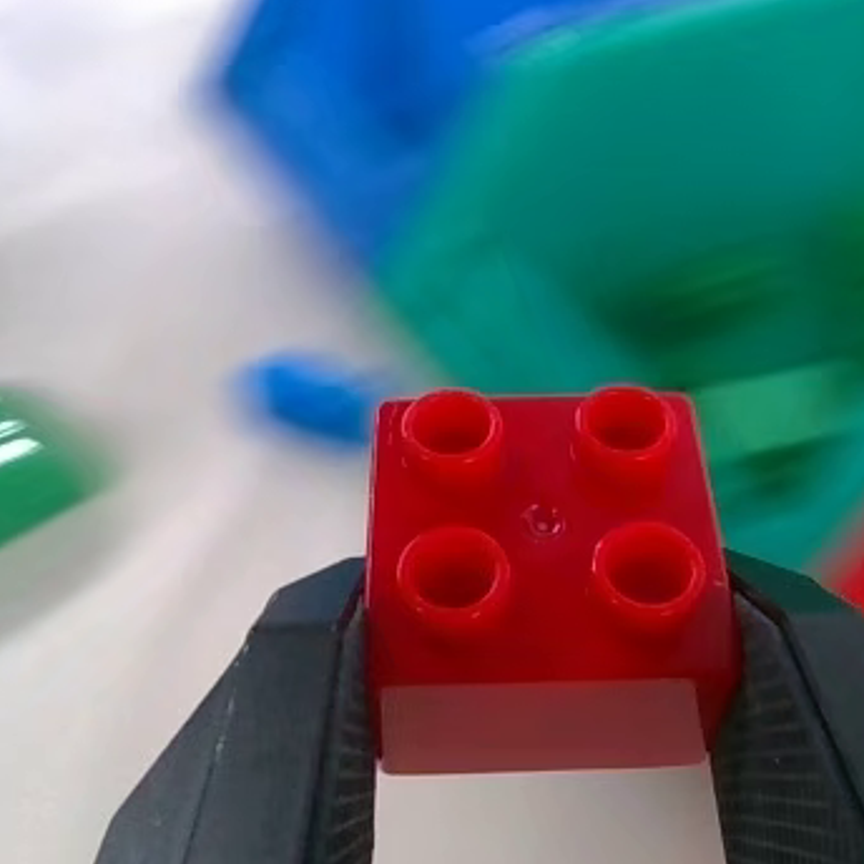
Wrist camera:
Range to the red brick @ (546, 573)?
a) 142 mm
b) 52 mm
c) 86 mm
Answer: c
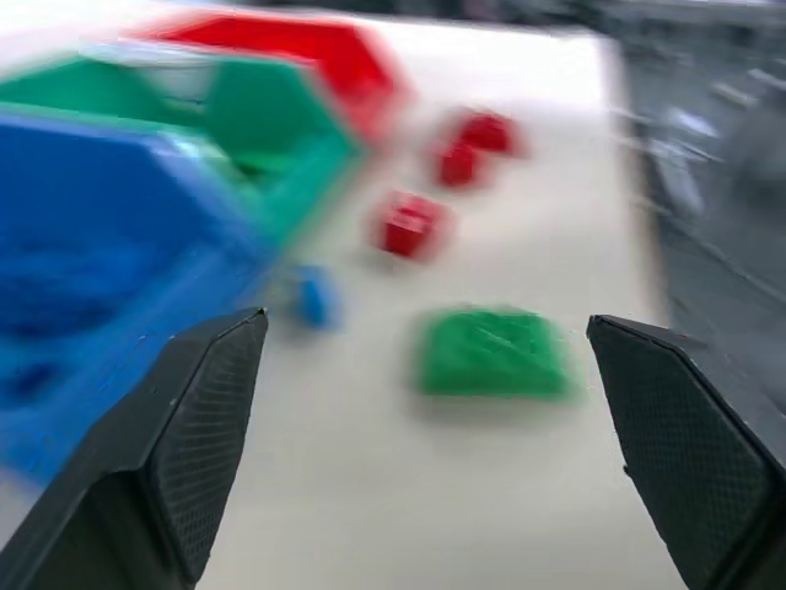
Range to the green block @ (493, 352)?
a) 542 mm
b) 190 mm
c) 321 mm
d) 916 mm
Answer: b
